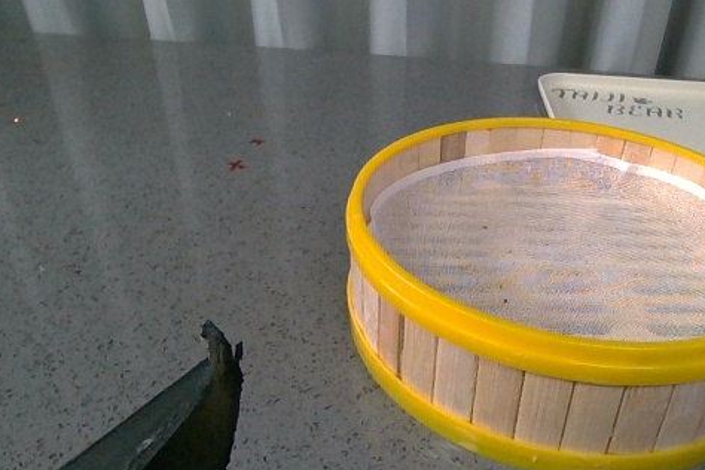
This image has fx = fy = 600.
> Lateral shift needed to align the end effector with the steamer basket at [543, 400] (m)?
I'd say 0.033 meters to the right.
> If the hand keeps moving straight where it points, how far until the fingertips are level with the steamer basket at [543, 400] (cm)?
That'd be 8.1 centimeters.
